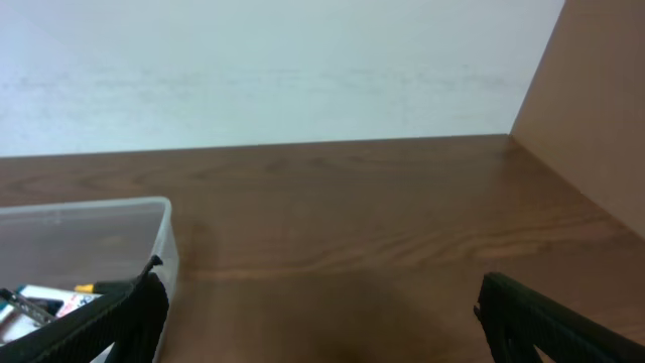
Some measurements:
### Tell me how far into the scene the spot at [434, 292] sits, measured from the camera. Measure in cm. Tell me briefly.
40.4 centimeters, roughly.

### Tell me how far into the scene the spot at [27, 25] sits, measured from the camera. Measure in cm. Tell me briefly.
51.3 centimeters, roughly.

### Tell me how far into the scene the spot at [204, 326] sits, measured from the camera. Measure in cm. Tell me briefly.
36.2 centimeters, roughly.

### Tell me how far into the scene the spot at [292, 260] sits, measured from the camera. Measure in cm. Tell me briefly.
44.2 centimeters, roughly.

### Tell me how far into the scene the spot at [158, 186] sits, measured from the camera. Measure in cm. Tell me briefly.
57.0 centimeters, roughly.

